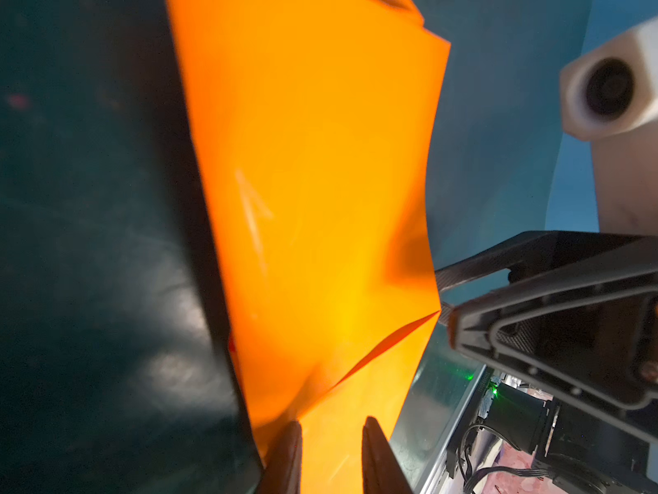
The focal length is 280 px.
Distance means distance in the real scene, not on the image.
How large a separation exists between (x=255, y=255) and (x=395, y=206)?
5.7 cm

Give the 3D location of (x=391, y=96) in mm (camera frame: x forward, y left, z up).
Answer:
(85, -19, 41)

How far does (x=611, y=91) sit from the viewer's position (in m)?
0.11

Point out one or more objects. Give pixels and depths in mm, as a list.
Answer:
- paper [316, 192]: 73 mm

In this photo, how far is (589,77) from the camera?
110mm

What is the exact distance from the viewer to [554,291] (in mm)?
97

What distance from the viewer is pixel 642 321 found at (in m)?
0.09

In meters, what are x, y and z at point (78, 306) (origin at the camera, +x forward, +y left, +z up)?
(0.049, 0.045, -0.010)

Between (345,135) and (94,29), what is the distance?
0.05 m

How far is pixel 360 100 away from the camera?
0.248 ft

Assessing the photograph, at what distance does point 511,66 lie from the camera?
0.17 m

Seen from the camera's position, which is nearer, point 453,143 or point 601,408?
point 601,408

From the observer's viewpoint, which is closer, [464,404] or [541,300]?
[541,300]

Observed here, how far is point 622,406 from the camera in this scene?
0.299 feet

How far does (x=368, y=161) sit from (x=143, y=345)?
72 mm

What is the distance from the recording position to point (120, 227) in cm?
5.1

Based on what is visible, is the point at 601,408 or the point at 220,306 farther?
the point at 601,408

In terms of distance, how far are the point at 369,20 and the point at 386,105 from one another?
2.0cm
